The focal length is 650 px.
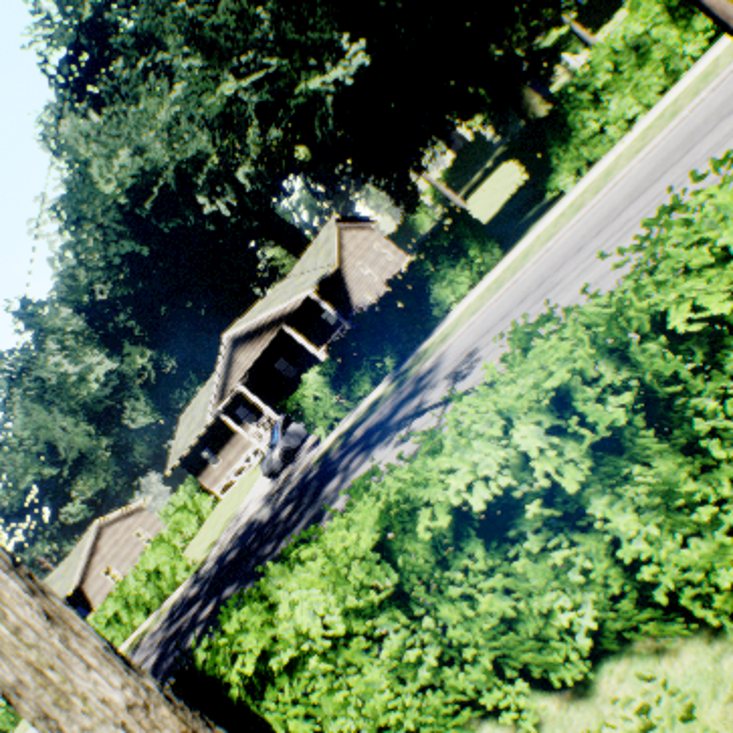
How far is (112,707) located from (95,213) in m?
55.8

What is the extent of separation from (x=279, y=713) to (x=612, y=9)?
75375mm

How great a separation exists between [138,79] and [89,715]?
56.4 meters

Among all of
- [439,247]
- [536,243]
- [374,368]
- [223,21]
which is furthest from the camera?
[374,368]

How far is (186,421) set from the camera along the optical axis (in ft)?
161

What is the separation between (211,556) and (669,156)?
946 inches

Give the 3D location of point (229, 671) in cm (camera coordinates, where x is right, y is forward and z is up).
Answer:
(-128, 573, -279)

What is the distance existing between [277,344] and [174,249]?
1903 cm

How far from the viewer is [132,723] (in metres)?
3.61

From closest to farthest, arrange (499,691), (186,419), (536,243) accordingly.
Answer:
(499,691) < (536,243) < (186,419)

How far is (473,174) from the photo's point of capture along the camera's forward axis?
75.7m

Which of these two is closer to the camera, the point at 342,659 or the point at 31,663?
the point at 31,663

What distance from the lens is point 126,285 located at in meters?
53.1

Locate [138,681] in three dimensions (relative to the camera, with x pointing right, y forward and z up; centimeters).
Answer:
(-143, 379, -195)

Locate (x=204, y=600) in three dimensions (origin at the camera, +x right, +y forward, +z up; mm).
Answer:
(-5729, 21761, -8169)

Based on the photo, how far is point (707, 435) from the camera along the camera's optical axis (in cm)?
401

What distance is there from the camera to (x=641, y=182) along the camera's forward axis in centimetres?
1433

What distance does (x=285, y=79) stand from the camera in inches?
667

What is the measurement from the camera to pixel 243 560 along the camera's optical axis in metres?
21.1

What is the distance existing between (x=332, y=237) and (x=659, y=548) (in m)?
36.8

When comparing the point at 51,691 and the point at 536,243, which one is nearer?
the point at 51,691

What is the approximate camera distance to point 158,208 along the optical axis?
4856 cm

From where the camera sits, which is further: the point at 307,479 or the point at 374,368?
the point at 374,368
